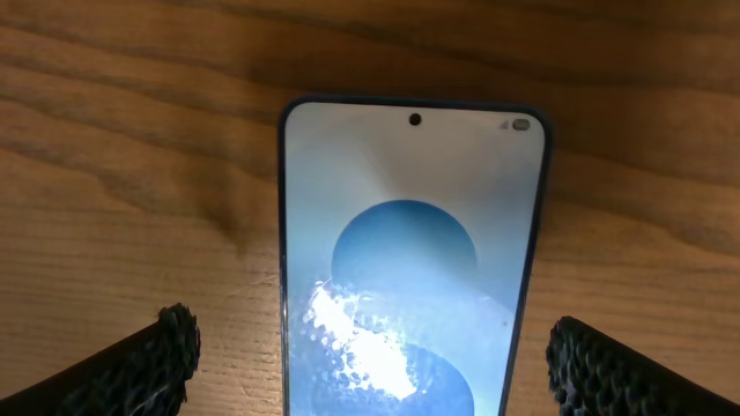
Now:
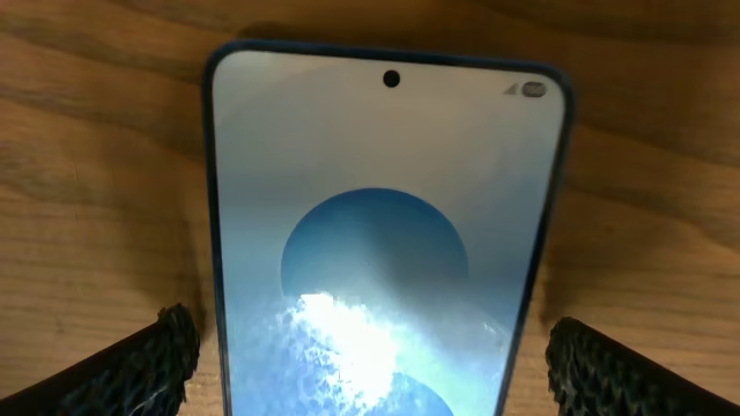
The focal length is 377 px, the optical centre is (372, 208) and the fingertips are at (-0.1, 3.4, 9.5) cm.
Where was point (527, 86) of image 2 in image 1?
[516, 122]
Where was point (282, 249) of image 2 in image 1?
[333, 248]
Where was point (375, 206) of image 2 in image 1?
[405, 213]
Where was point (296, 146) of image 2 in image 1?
[344, 169]
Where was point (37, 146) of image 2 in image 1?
[151, 172]
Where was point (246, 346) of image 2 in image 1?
[302, 326]
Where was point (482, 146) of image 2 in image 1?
[484, 167]
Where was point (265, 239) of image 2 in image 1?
[319, 240]
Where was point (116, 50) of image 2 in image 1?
[213, 102]
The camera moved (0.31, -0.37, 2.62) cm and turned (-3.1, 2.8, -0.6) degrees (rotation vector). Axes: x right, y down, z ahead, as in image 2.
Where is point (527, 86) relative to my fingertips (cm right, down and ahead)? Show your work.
Match in image 1: (516, 122)
Lens distortion: small
Without the rotation = (516, 122) rotated by (3.1, -2.8, 0.6) degrees = (498, 103)
Disparity in x = 498 - 527 = -29 px
Pixels from centre = 498 - 372 = 126 px
Depth = (focal length * move right - pixels from centre * move ahead) / disparity = (377 * 0.31 - 126 * 2.62) / (-29) = (116.87 - 330.12) / (-29) = -213.25 / (-29) = 7.4 cm
Right of the camera = (x - centre x) * depth / focal length = (527 - 372) * 7.4 / 377 = 3.0 cm
Down from the camera = (y - centre y) * depth / focal length = (86 - 208) * 7.4 / 377 = -2.4 cm
From the fingertips = (right, down, depth) - fingertips = (3.0, -2.4, 7.4) - (-0.1, 3.4, 9.5) = (3.1, -5.8, -2.1) cm
Between the fingers? no
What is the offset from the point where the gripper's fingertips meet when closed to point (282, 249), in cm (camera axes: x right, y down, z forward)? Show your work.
Match in image 1: (333, 248)
Lens distortion: small
Without the rotation = (333, 248) rotated by (3.1, -2.8, 0.6) degrees = (314, 227)
Disparity in x = 314 - 282 = 32 px
Pixels from centre = 314 - 372 = -58 px
Depth = (focal length * move right - pixels from centre * move ahead) / disparity = (377 * 0.31 - (-58) * 2.62) / 32 = (116.87 - (-151.96)) / 32 = 268.83 / 32 = 8.4 cm
Right of the camera = (x - centre x) * depth / focal length = (282 - 372) * 8.4 / 377 = -2.0 cm
Down from the camera = (y - centre y) * depth / focal length = (249 - 208) * 8.4 / 377 = 0.9 cm
From the fingertips = (right, down, depth) - fingertips = (-2.0, 0.9, 8.4) - (-0.1, 3.4, 9.5) = (-1.9, -2.5, -1.1) cm
Between the fingers? no
